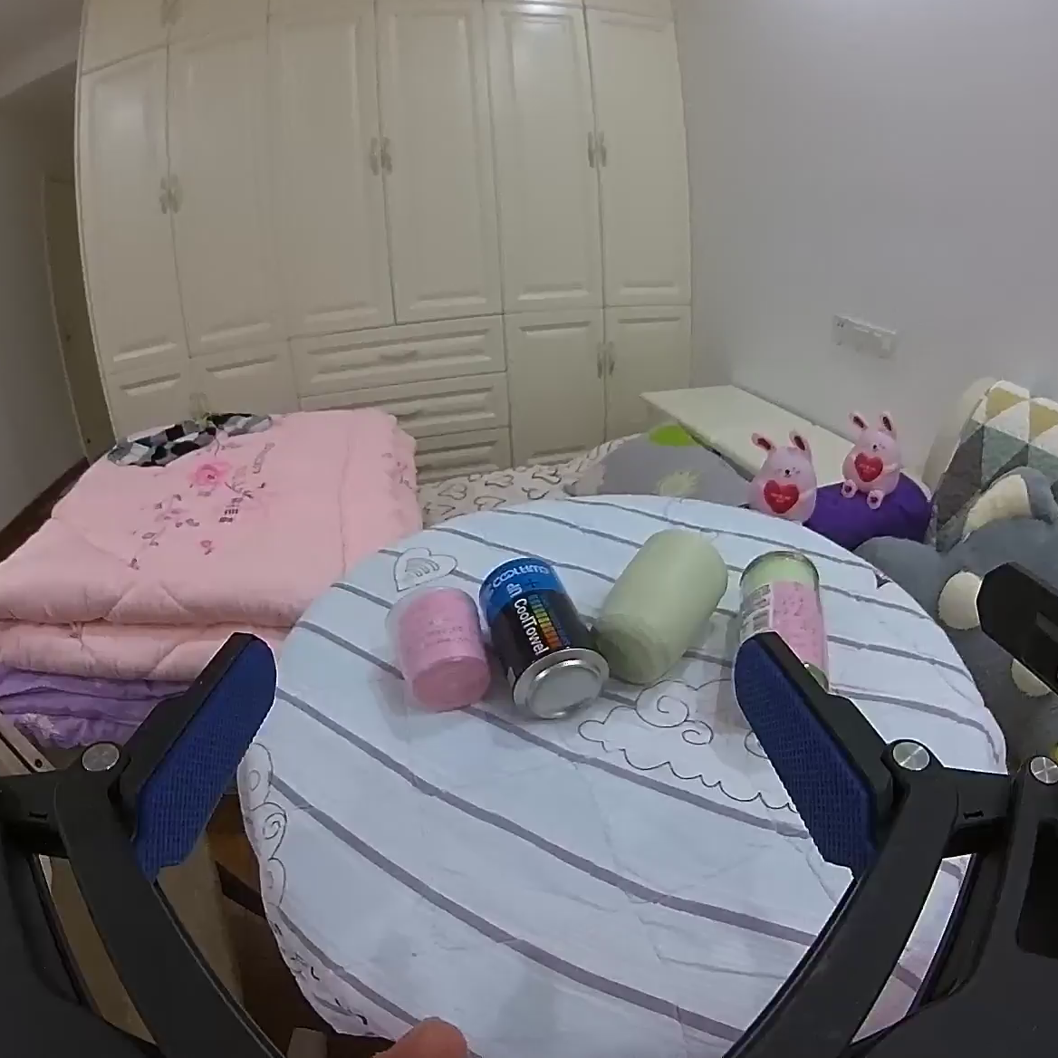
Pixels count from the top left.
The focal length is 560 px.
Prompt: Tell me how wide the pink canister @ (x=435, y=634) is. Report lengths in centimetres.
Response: 6.2

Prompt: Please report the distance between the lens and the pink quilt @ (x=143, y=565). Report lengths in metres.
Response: 0.827

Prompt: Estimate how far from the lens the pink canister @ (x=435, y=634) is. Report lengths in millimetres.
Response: 363

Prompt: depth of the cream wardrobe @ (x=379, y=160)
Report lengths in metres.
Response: 1.734

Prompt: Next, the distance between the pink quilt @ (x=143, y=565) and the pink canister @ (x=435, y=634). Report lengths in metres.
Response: 0.745

